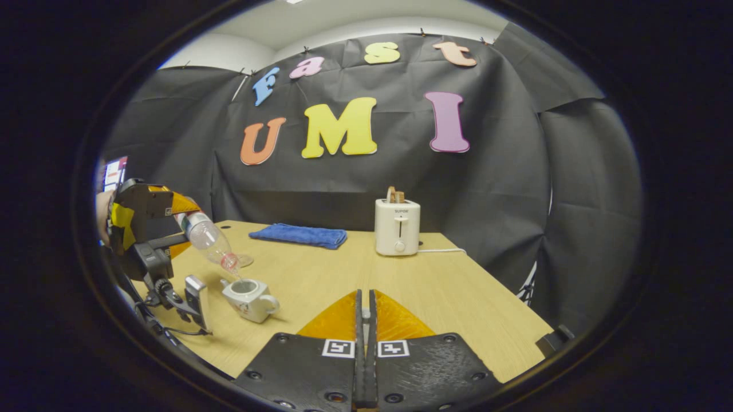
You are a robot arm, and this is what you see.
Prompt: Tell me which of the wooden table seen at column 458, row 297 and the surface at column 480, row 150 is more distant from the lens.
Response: That's the surface at column 480, row 150.

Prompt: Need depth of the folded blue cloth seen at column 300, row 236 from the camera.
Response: That's 60.9cm.

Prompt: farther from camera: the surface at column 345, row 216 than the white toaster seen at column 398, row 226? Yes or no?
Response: Yes

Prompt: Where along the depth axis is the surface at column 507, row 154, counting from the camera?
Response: Looks like 54.0cm.

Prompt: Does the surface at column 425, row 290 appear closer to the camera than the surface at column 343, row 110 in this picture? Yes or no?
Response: Yes

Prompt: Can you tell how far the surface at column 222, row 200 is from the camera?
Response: Looks like 93.6cm.

